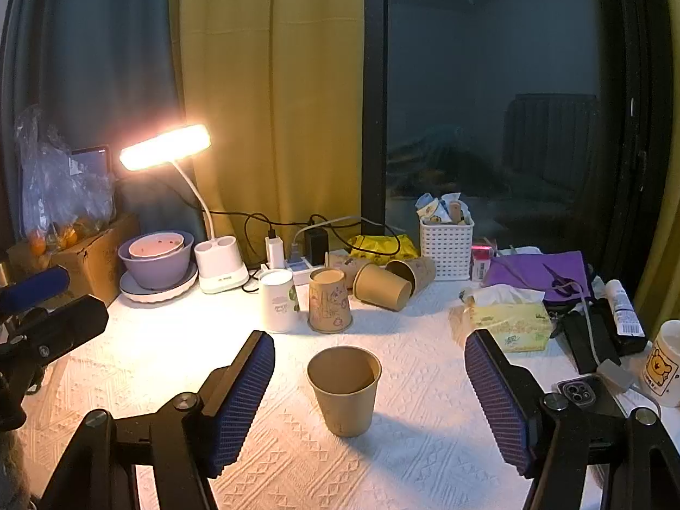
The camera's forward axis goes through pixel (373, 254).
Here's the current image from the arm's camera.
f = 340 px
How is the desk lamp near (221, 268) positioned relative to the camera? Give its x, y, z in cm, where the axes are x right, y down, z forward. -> (-29.7, 4.5, 62.7)
